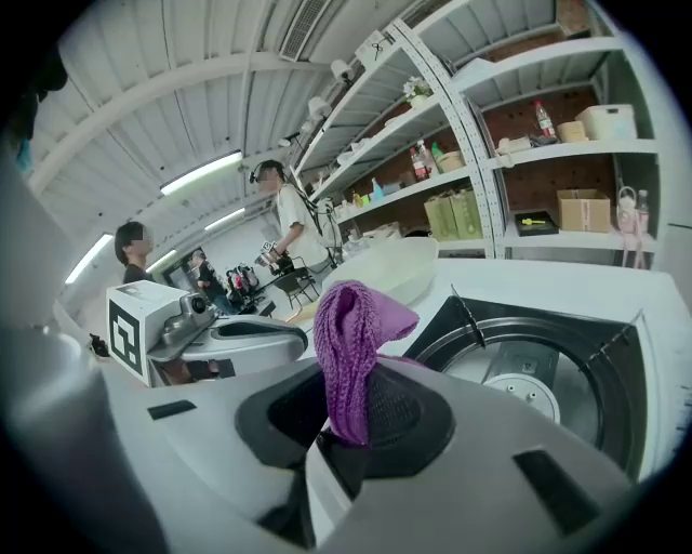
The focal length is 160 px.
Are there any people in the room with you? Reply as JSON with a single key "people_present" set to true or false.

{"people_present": true}

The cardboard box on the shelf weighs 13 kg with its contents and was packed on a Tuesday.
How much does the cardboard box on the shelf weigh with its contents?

13 kg

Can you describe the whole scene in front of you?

A gripper is holding a purple cloth above a white surface, next to a black unit with a round ring in it. Behind it are tall white shelves with bottles, boxes and other items. People are in the background of the room, under a white ceiling with long strip lights.

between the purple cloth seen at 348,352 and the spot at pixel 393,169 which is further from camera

The spot at pixel 393,169

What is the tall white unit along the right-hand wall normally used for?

It is normally used for storing items on its shelves.

